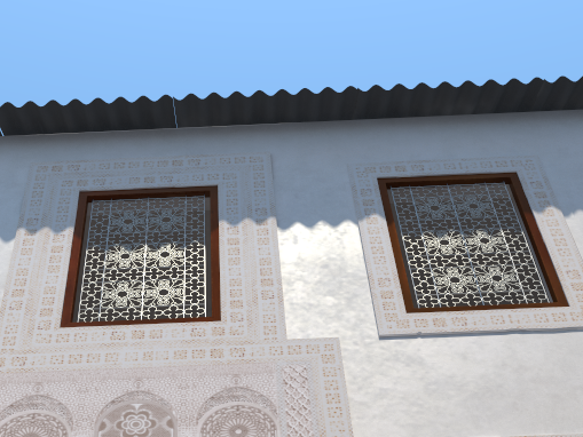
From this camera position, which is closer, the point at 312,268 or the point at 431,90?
the point at 312,268

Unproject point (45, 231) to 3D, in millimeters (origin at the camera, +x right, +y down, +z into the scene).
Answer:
(-1096, 52, 4497)

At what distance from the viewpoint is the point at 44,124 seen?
17.1 ft

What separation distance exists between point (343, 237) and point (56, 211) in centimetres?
131

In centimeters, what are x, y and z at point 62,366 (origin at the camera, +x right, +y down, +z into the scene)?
(-88, 55, 378)

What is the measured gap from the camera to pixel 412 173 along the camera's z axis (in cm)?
487

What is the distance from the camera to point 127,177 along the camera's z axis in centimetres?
485

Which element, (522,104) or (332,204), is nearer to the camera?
(332,204)

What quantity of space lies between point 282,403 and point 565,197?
1.82 meters

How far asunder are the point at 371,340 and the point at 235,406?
0.64 m

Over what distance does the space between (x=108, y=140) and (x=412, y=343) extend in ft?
6.73

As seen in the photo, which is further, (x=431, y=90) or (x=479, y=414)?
(x=431, y=90)

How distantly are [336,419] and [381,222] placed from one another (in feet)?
4.03

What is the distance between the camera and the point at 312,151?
5044 mm

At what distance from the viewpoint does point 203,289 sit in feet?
19.1

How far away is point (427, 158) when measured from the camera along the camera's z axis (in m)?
4.99

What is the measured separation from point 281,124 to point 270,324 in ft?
5.05

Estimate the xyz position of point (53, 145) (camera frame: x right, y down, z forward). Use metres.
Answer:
(-1.19, -0.36, 5.11)

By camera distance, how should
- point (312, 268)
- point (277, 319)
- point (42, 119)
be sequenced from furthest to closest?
point (42, 119) > point (312, 268) > point (277, 319)

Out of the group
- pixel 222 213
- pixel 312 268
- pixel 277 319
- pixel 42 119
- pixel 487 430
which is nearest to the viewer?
pixel 487 430

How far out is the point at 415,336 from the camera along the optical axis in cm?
394

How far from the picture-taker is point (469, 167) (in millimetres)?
4906

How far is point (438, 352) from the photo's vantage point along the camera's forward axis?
152 inches
